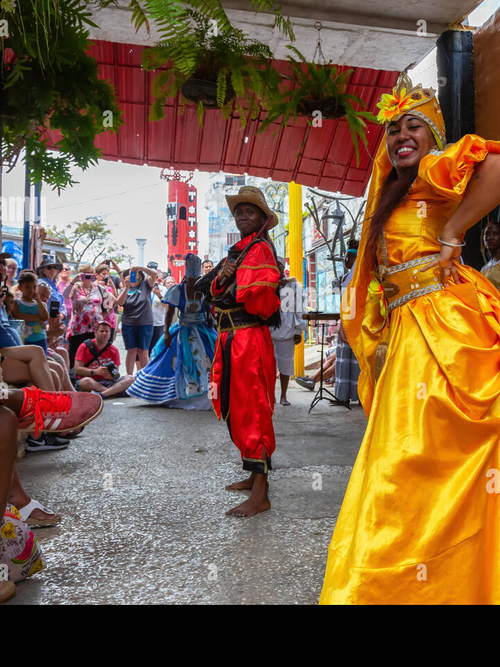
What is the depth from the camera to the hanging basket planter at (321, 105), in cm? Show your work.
Edges: (297, 108), (344, 108)
True size parallel to the image plane ≈ 35.8 cm
Apparent size = 344 - 297 = 47 px
Focal length ≈ 540 px
Distance from the camera = focal length · true size / apparent size = 540 · 35.8 / 47 = 411.3 cm
